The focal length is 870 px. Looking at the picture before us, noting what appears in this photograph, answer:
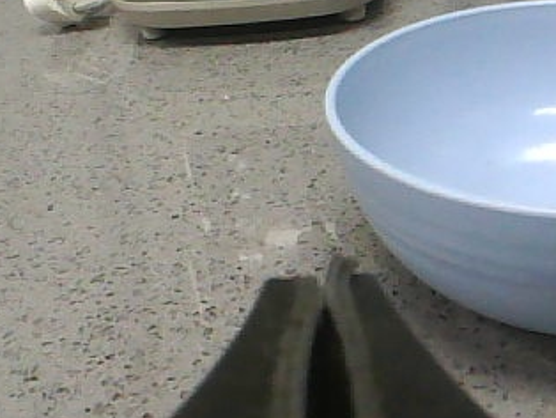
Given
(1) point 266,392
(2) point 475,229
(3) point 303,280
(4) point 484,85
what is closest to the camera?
(1) point 266,392

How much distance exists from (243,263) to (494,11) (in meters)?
0.12

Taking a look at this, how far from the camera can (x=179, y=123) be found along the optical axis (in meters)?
0.36

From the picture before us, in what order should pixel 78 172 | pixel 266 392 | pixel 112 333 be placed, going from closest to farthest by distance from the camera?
1. pixel 266 392
2. pixel 112 333
3. pixel 78 172

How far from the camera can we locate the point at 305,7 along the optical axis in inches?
16.74

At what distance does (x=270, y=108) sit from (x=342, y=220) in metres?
0.10

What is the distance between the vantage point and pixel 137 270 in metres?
0.27

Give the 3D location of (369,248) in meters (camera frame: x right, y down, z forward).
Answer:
(0.028, 0.012, 0.268)

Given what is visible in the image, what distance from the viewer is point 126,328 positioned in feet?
0.82

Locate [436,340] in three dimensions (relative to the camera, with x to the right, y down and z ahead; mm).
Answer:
(41, 34, 228)

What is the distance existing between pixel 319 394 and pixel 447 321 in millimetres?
132

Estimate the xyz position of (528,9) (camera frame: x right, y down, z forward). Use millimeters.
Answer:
(82, -65, 278)

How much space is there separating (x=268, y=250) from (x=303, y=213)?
0.91 inches

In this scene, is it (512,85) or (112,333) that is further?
(512,85)

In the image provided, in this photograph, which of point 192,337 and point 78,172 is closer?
point 192,337

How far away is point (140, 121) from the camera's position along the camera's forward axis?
37.2 cm

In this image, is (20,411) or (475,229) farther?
(20,411)

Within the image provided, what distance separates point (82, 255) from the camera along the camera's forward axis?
285mm

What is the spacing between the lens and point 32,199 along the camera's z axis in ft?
1.06

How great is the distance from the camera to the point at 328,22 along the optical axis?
0.45m

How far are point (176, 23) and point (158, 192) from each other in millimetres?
148

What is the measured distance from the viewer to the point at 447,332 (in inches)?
9.07

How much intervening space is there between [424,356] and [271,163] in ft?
0.77
